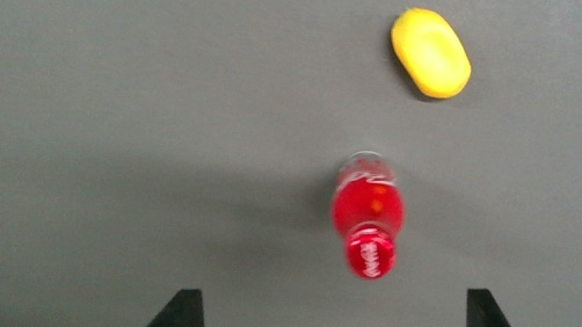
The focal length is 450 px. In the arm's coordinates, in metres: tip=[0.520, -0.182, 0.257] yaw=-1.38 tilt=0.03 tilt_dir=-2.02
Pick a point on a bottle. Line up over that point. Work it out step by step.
Bottle: pixel (366, 202)
Where the gripper would land: (339, 191)
Offset right in the image ≈ 0.017 m
Offset up in the image ≈ -0.001 m
Image right, in the arm's axes = (cos(yaw), sin(yaw)) = (cos(-1.38), sin(-1.38)) = (0.190, -0.982)
Image up, in the arm's axes = (-sin(yaw), cos(yaw)) = (0.982, 0.190)
Move = offset right × image right + offset up × image up = 0.017 × (0.190, -0.982) + (-0.001) × (0.982, 0.190) = (0.002, -0.017) m
Target = tip + move = (0.520, -0.182) + (0.002, -0.017) = (0.522, -0.199) m
Length of the move = √(0.002² + (-0.017)²) = 0.017 m
Lined up already (within 0.02 m)? 0.017 < 0.02, so yes
